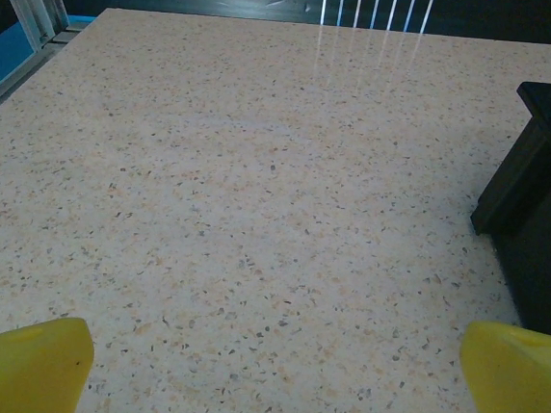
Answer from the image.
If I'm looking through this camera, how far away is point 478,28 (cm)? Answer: Approx. 41.1 centimeters
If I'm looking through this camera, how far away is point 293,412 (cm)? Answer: Approx. 15.4 centimeters
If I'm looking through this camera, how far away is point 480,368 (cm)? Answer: Approx. 8.6 centimeters
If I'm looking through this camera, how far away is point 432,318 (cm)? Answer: Approx. 18.5 centimeters
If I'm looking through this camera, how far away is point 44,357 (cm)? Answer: Approx. 7.6 centimeters
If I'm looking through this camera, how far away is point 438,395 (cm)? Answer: Approx. 16.1 centimeters
